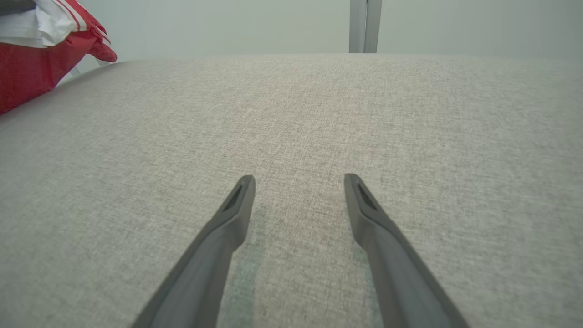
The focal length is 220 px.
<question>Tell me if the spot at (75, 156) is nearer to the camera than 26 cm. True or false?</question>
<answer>True.</answer>
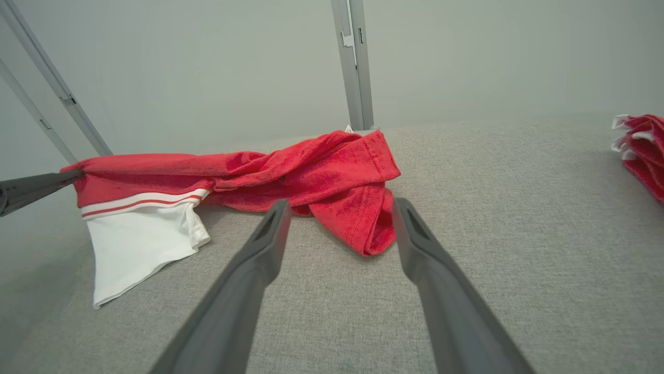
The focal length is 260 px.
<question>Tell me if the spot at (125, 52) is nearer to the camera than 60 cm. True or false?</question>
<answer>False.</answer>
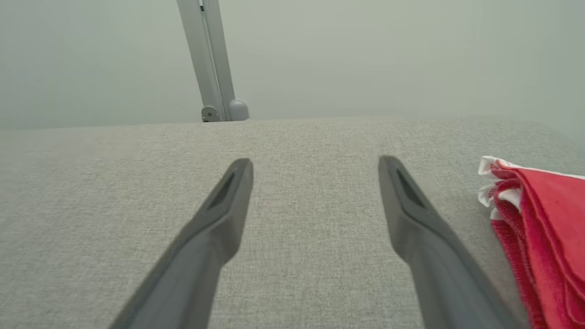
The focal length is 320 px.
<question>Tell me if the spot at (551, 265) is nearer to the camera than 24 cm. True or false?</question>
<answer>True.</answer>
